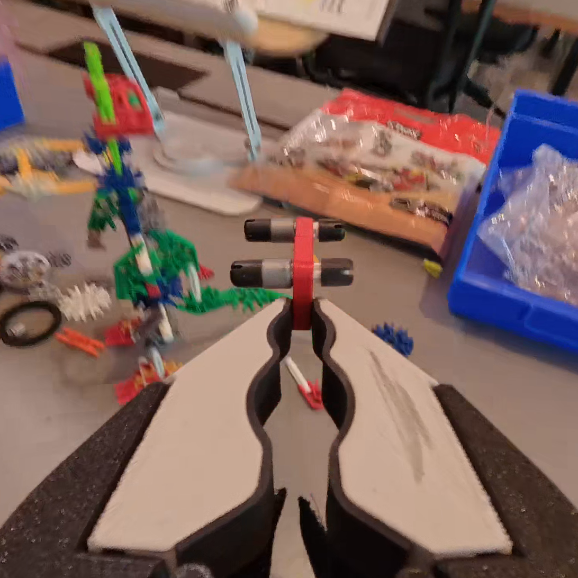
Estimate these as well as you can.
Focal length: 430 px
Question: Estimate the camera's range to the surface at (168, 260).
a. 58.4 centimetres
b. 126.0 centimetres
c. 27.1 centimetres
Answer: c. 27.1 centimetres

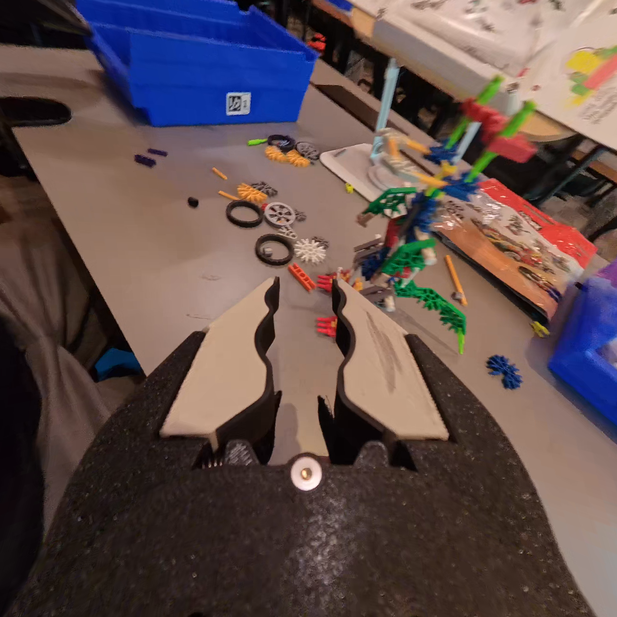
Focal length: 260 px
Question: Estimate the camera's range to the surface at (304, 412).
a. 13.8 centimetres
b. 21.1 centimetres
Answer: b. 21.1 centimetres

